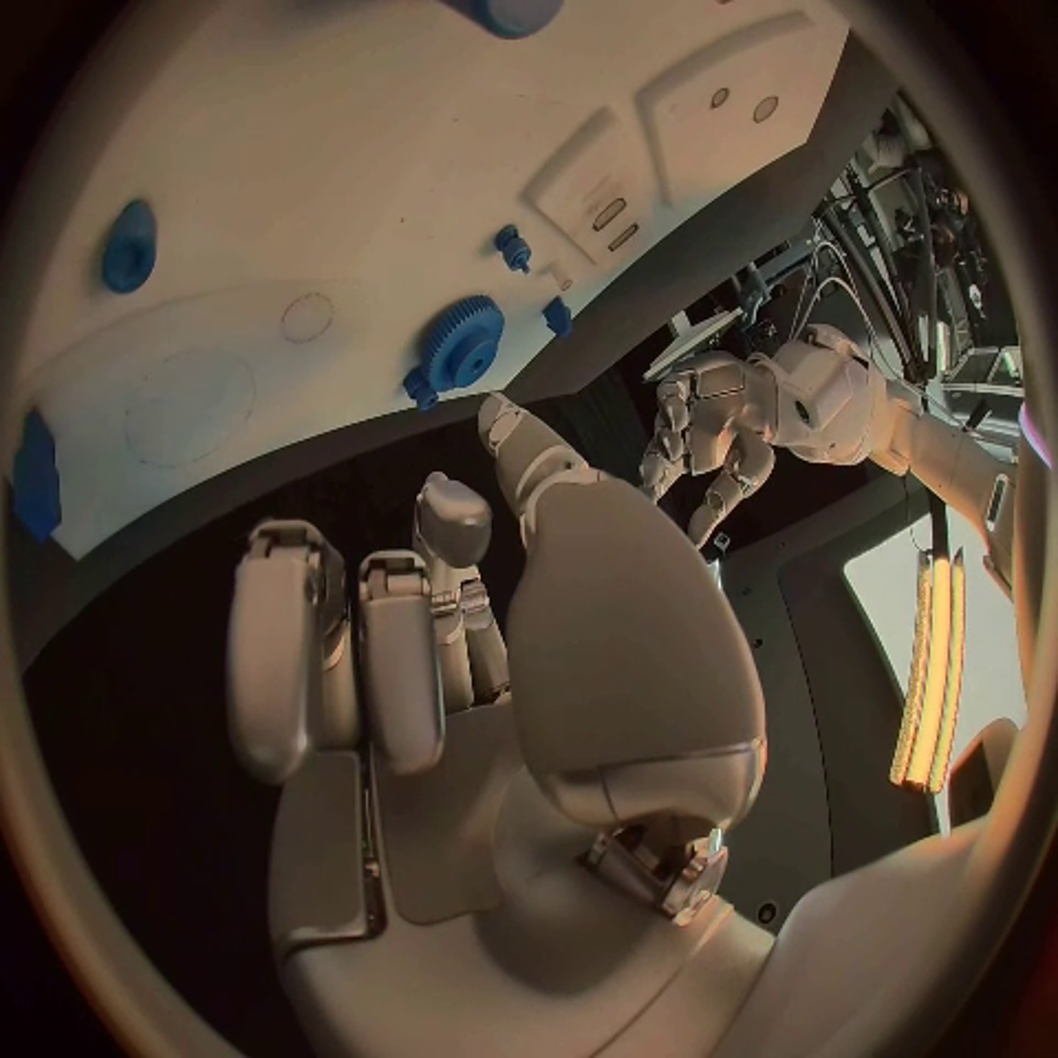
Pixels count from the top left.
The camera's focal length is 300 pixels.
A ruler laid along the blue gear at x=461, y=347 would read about 77 millimetres.
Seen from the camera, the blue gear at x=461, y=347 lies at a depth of 170 millimetres.
